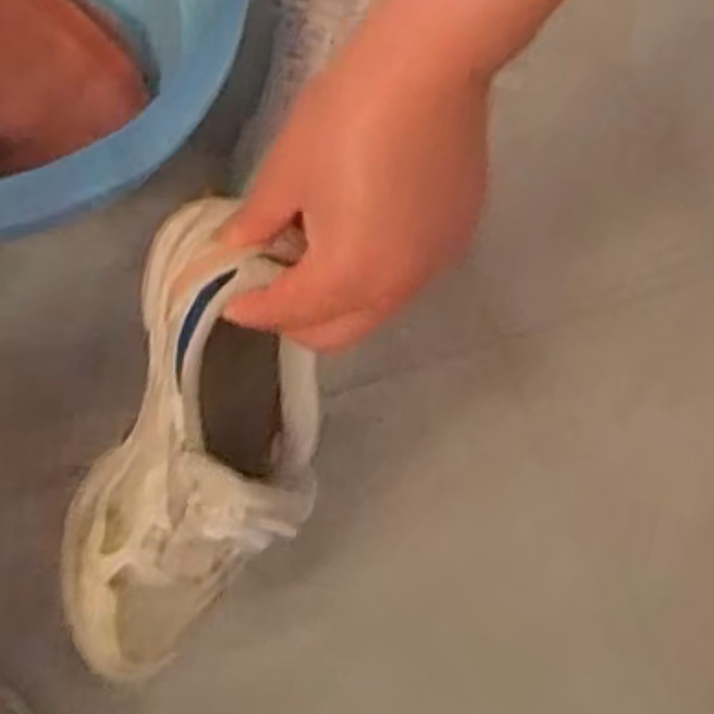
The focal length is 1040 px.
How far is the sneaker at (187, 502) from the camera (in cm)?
47.2
